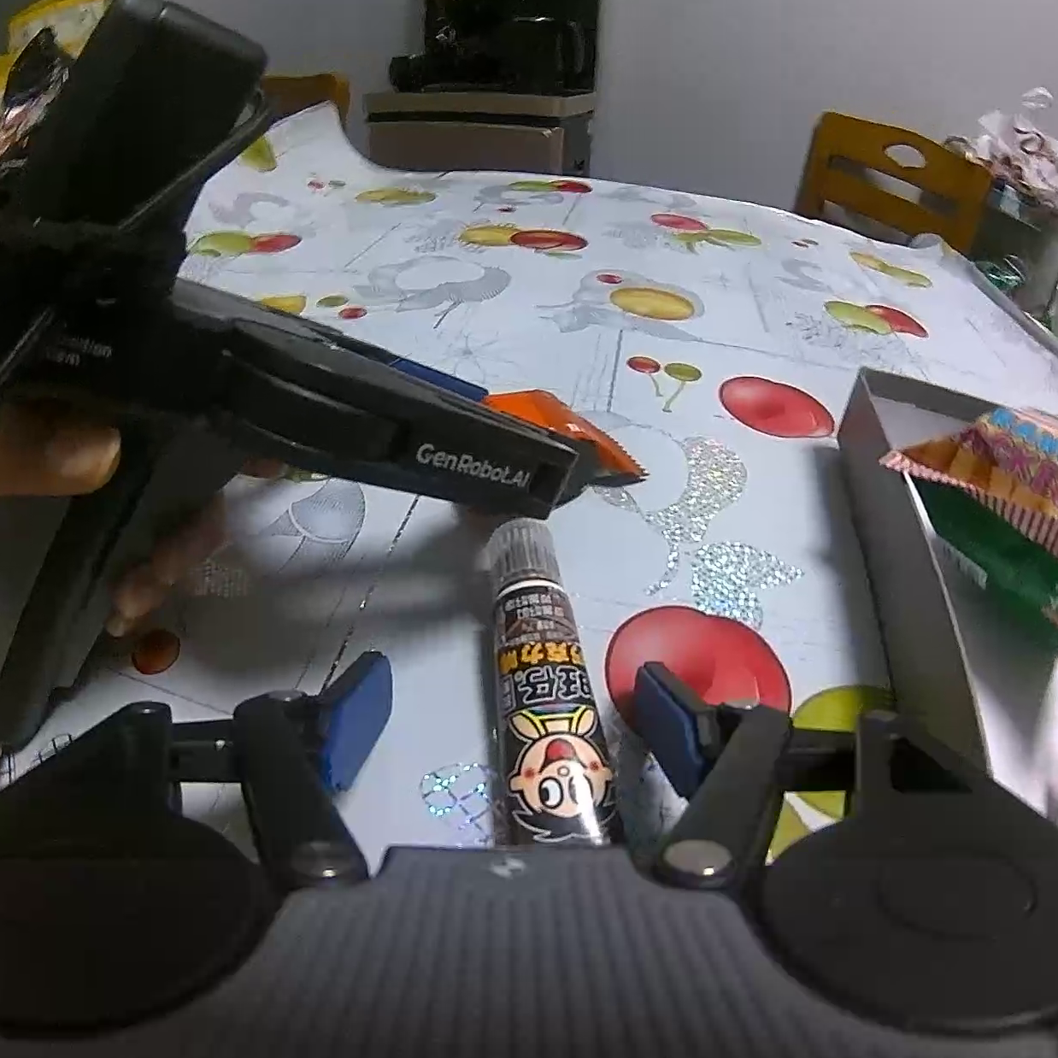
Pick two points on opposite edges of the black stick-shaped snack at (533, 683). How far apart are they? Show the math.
True span: about 2.1 cm
Opposite edges: (496, 686), (590, 680)
Span in the image = sqrt((590 - 496)^2 + (686 - 680)^2) = 94 px
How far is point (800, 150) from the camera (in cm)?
116.3
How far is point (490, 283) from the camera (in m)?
0.40
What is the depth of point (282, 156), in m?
0.58
